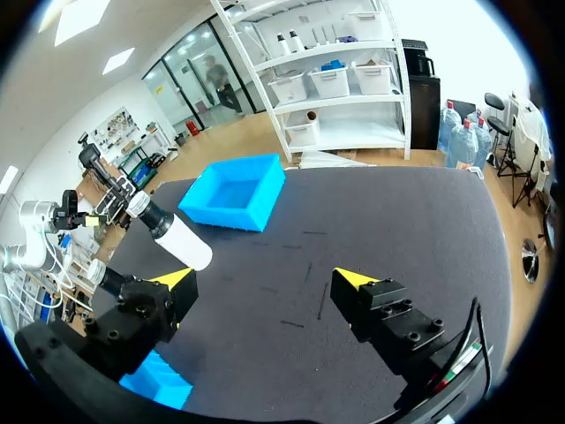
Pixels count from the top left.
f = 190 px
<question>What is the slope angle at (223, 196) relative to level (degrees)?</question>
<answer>approx. 3°</answer>
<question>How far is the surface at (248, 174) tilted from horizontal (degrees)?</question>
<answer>approx. 83°</answer>
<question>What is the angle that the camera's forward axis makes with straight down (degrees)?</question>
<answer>approx. 44°</answer>
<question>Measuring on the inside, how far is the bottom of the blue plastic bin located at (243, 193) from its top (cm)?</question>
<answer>approx. 6.8 centimeters</answer>
